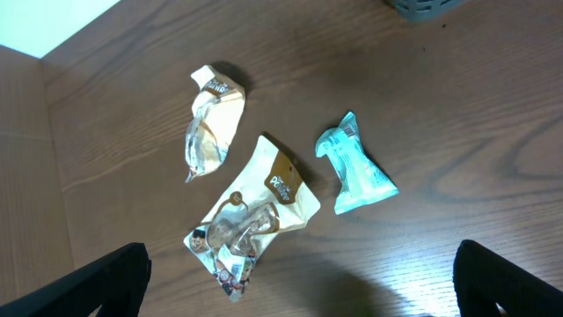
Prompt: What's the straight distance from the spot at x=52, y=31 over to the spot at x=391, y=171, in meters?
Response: 0.776

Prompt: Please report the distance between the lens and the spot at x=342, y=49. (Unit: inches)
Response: 16.9

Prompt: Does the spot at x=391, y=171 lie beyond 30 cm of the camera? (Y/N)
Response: Y

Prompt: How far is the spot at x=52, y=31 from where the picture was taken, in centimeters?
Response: 63.7

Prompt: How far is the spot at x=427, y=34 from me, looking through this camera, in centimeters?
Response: 38.9

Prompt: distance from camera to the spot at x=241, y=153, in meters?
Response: 0.479

